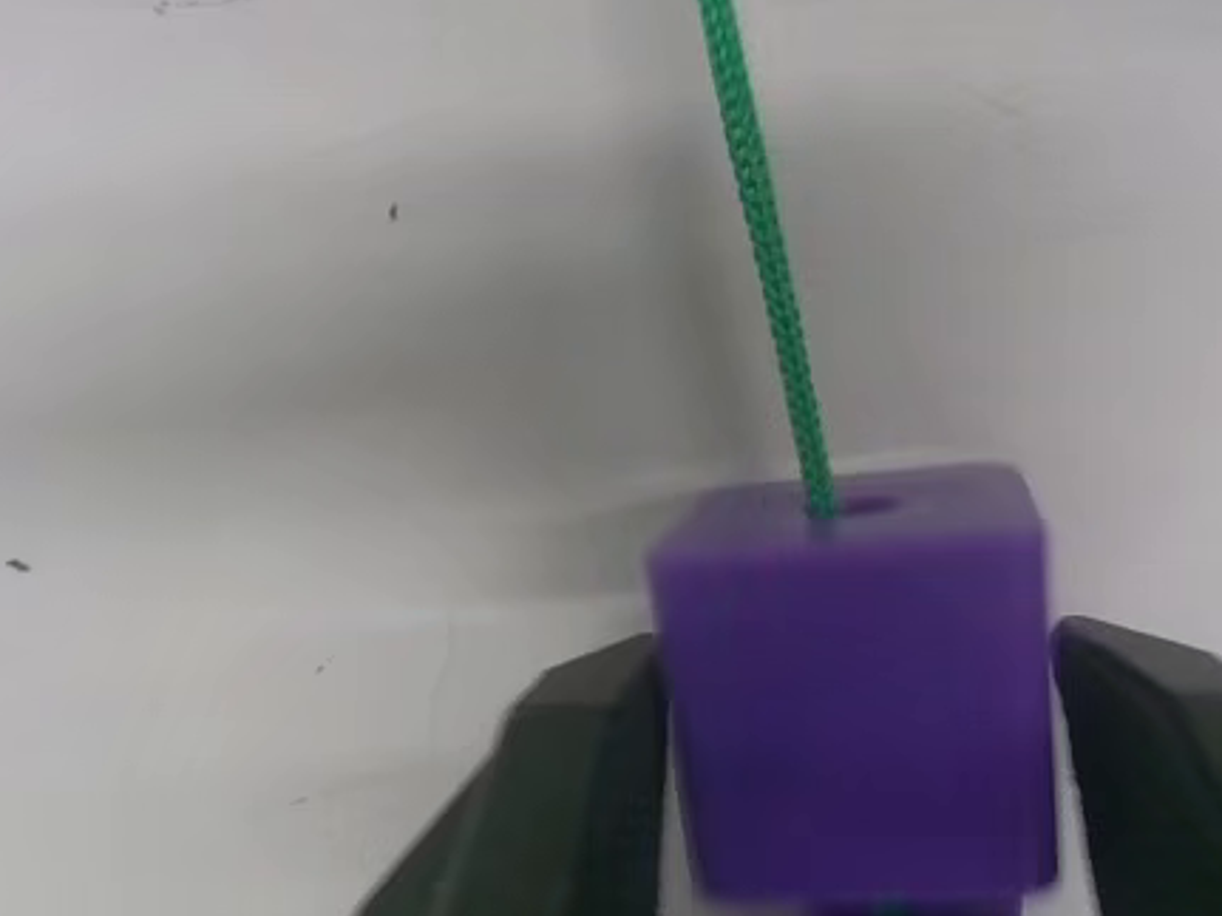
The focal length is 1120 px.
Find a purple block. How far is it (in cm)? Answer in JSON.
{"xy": [857, 662], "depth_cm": 8.5}
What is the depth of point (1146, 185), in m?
0.10
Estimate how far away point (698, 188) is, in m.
0.10
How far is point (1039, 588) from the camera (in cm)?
8.2
